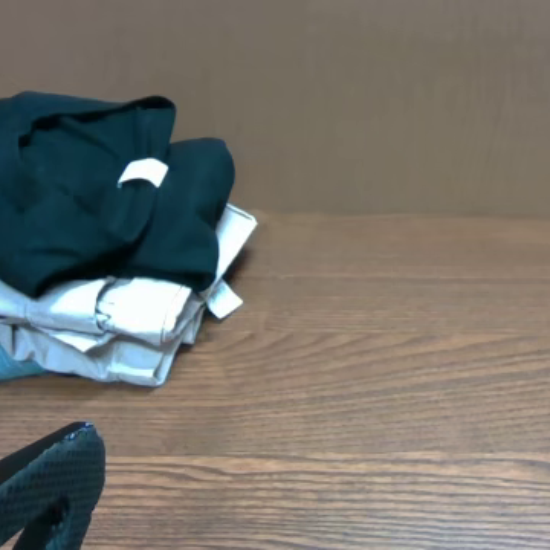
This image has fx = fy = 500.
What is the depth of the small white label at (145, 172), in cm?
37.2
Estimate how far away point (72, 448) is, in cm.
8.5
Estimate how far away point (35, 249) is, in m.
0.283
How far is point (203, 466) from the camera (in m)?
0.289
